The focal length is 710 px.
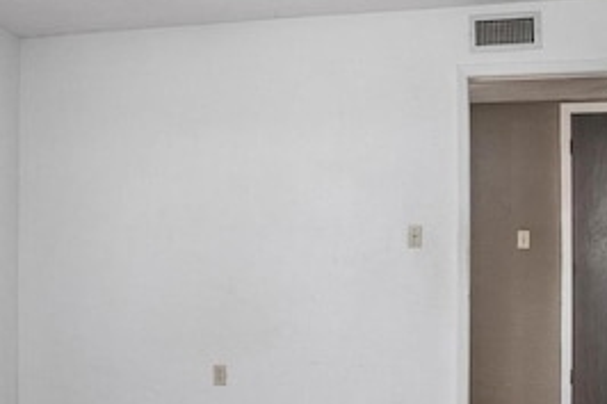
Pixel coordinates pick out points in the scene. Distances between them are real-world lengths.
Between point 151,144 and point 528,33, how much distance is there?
2113 mm

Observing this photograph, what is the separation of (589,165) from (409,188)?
1668 mm

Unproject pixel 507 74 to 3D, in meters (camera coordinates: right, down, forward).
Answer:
(1.05, -0.66, 3.96)

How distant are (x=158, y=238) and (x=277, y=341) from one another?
908mm

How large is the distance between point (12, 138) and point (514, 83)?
2926 millimetres

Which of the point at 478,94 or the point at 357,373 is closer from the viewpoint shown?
the point at 357,373

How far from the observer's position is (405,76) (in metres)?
3.97

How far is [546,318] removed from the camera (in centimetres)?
493

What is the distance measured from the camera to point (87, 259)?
162 inches

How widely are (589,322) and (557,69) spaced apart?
73.5 inches

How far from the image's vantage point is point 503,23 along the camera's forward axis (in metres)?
3.94

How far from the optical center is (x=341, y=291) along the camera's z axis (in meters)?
3.95

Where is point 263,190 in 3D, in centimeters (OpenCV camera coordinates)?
(-24, -6, 403)

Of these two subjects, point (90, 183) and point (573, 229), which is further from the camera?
point (573, 229)

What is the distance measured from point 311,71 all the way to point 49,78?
159 cm

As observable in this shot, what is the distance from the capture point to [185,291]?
13.3 feet

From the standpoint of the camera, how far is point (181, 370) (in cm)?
402

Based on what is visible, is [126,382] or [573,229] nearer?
[126,382]

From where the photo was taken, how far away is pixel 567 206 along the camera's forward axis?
4.96 metres

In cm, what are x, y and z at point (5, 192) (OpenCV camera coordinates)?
(-176, -5, 404)

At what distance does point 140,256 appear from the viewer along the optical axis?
161 inches
